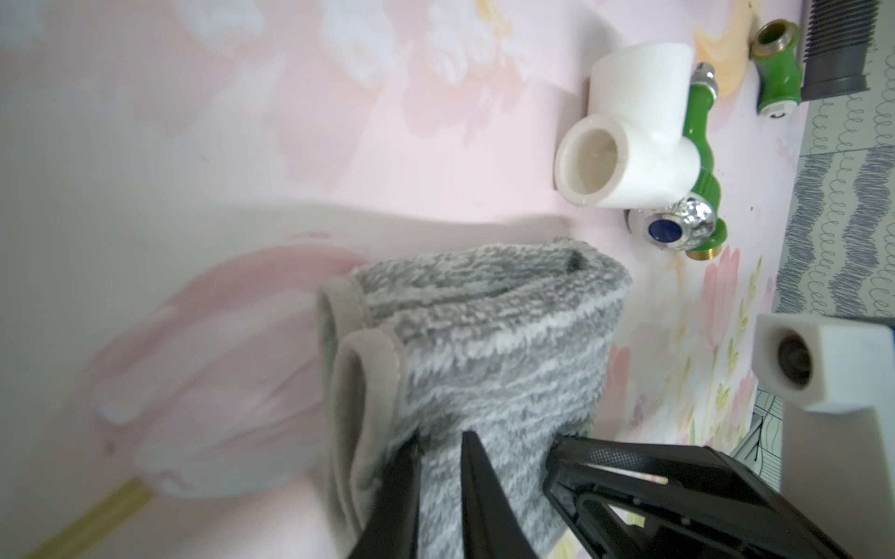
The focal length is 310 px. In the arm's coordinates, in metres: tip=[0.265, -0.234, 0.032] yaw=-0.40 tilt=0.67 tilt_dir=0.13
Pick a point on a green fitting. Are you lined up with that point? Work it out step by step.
Green fitting: pixel (775, 43)
Going straight down, the gripper lands at: (443, 449)
Offset right in the picture ≈ 0.325 m
Offset up in the picture ≈ 0.195 m
Picture right, in the arm's axes = (cos(yaw), sin(yaw)) = (cos(-0.40), sin(-0.40)) = (0.921, -0.389)
Picture up, in the arm's axes = (-sin(yaw), cos(yaw)) = (0.389, 0.921)
Move = offset right * picture right + offset up * picture up = 0.325 * (0.921, -0.389) + 0.195 * (0.389, 0.921) = (0.375, 0.053) m
New position = tip + move = (0.265, -0.234) + (0.375, 0.053) = (0.640, -0.181) m
Distance to move = sqrt(0.375^2 + 0.053^2) = 0.379 m
Lined up (within 0.02 m)? 0.379 >= 0.02, so no
